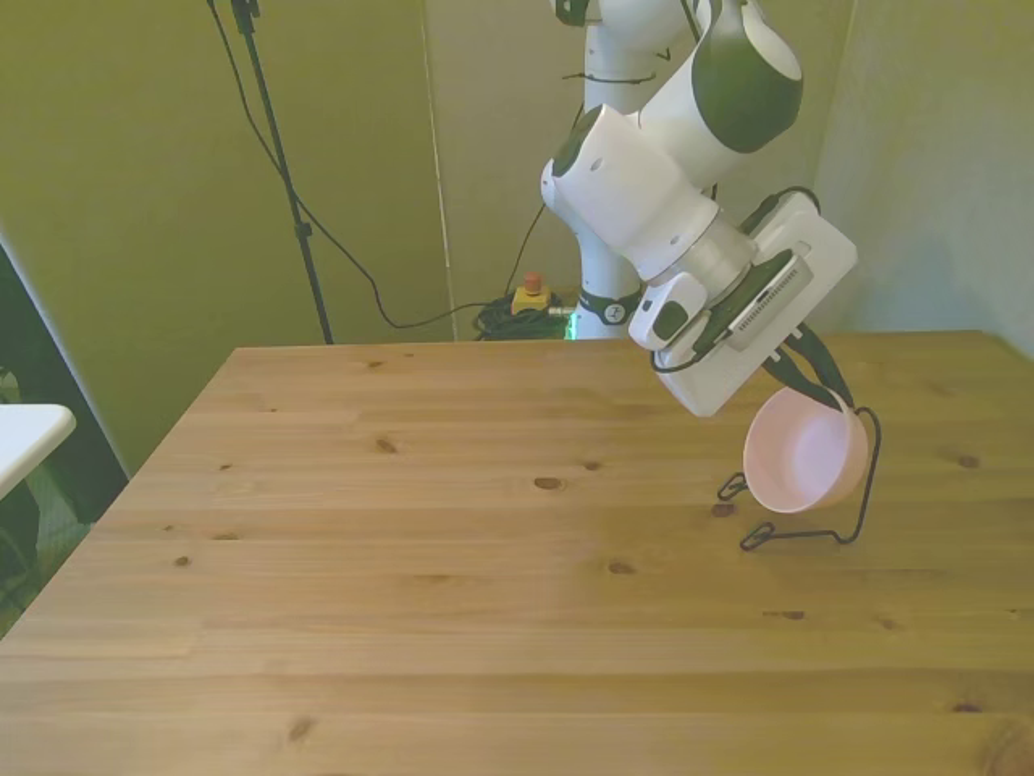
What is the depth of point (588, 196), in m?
0.511
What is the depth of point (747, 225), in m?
0.548
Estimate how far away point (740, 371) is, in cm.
55.8
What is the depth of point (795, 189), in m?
0.546
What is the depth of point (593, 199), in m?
0.511
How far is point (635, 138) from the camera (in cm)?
50.5
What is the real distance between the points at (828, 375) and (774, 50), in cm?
27.2
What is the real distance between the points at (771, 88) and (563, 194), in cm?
17.4
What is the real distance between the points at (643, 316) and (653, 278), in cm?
3.7
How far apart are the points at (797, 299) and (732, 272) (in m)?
0.076
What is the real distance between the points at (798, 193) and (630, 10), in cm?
27.0
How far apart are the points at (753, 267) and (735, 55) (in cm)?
16.3
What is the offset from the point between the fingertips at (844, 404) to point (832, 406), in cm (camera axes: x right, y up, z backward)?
-1.6, -0.1, 1.2
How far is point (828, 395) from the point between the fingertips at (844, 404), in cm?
2.7
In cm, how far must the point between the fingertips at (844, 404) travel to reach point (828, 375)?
3.9
